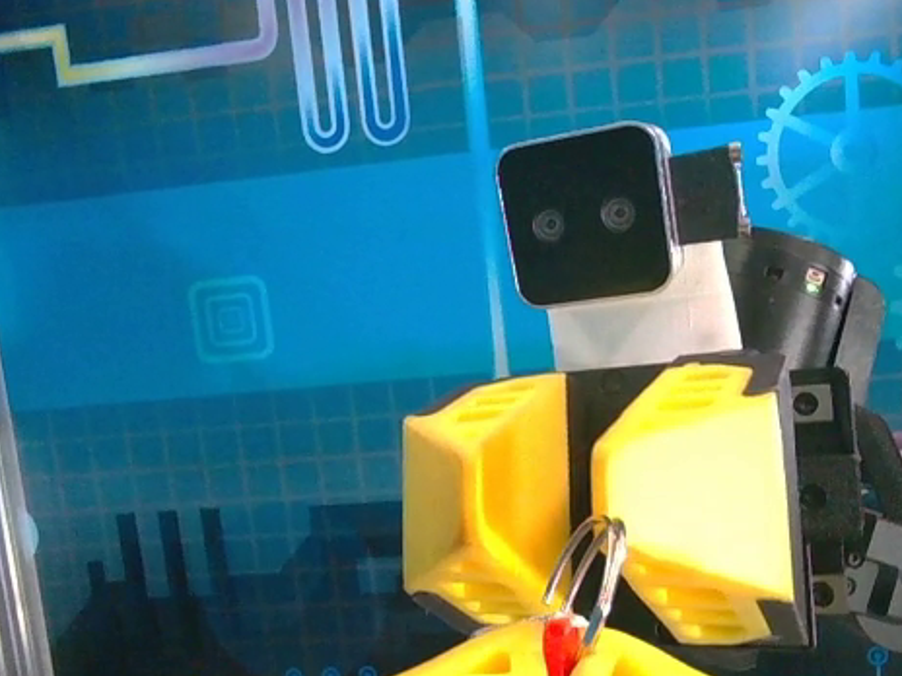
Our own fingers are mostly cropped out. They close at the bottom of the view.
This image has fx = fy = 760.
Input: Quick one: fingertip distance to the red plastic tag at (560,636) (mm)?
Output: 10 millimetres
